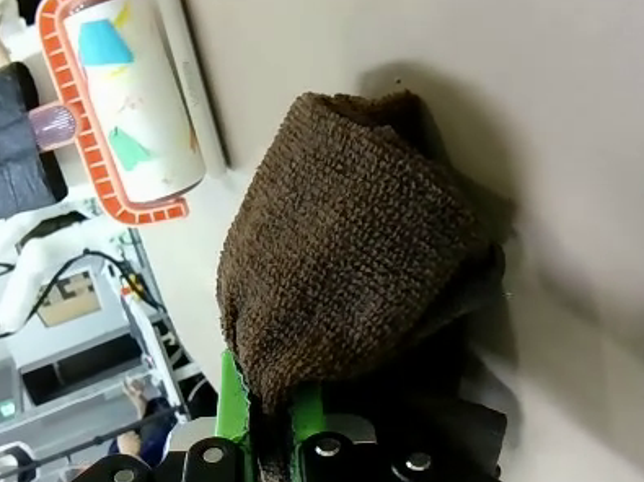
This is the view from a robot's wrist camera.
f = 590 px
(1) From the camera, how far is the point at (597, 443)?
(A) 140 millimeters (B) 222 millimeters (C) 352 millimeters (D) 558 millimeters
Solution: (A)
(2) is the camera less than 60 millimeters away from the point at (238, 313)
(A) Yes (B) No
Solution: (B)
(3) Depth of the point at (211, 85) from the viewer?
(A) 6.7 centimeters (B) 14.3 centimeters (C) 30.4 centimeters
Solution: (C)
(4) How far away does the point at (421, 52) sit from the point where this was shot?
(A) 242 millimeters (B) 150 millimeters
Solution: (B)
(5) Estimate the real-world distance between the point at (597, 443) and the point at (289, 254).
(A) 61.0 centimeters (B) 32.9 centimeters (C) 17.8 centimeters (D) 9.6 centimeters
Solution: (D)
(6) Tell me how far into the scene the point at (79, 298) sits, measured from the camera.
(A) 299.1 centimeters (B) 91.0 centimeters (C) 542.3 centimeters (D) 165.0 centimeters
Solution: (A)
